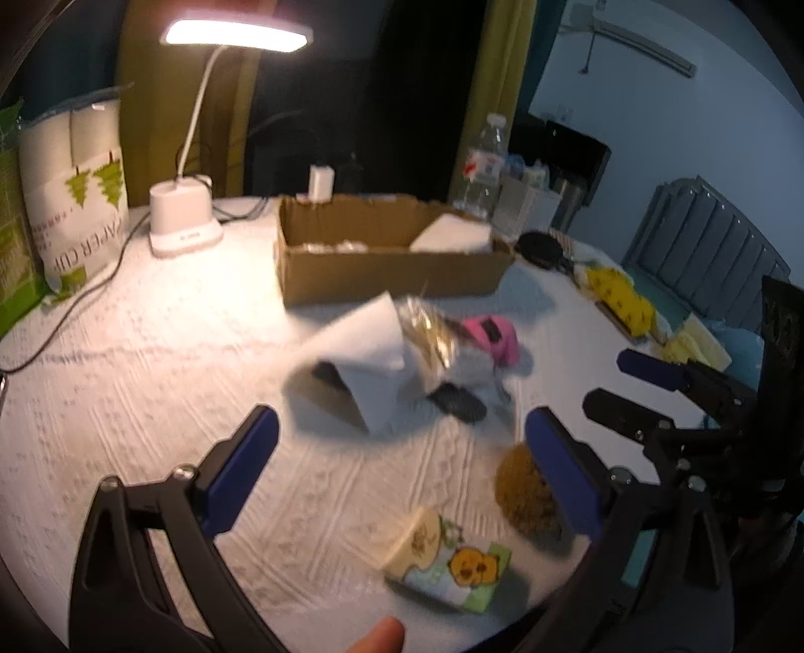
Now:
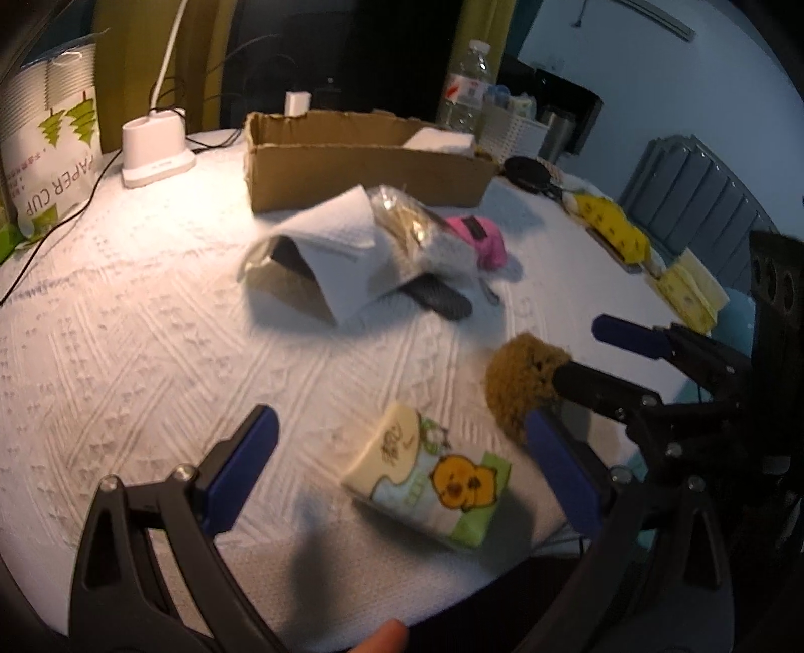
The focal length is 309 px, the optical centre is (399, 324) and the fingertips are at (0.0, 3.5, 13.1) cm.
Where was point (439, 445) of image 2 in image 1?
[456, 541]
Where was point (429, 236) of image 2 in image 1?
[452, 355]
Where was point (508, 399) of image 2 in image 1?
[513, 498]
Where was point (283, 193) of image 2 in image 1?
[314, 290]
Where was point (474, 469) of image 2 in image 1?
[482, 557]
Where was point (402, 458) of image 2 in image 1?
[427, 551]
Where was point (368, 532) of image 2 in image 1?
[397, 601]
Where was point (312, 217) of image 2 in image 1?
[347, 338]
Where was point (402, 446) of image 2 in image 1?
[427, 542]
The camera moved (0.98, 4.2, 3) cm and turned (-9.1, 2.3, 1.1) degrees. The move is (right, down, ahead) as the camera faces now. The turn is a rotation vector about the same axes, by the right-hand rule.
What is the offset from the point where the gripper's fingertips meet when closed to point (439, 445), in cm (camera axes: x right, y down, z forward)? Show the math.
Same point in image 1: (456, 541)
Lens distortion: too large to triangulate
Depth ≈ 12.2 cm
Right of the camera ≈ 1.7 cm
Down from the camera ≈ 5.1 cm
From the fingertips = (right, down, depth) - fingertips = (1.7, 5.1, 12.2) - (0.0, 3.5, 13.1) = (1.7, 1.6, -0.9) cm
Between the fingers? maybe
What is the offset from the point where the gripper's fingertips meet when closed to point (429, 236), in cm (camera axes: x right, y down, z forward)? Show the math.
Same point in image 1: (452, 355)
Lens distortion: small
Corrected for the turn = (452, 355) rotated by (9.1, -2.3, -1.1) degrees = (439, 305)
Parallax in y = 305 - 236 = 69 px
Pixels from centre = 305 - 324 = -19 px
Depth = (focal length * move down - pixels from centre * move ahead) / parallax = (309 * 4.2 - (-19) * 3) / 69 = (1297.8 - (-57)) / 69 = 1354.8 / 69 = 19.6 cm
Right of the camera ≈ 2.0 cm
Down from the camera ≈ -5.8 cm
From the fingertips = (right, down, depth) - fingertips = (2.0, -5.8, 19.6) - (0.0, 3.5, 13.1) = (2.0, -9.3, 6.5) cm
Between the fingers? no
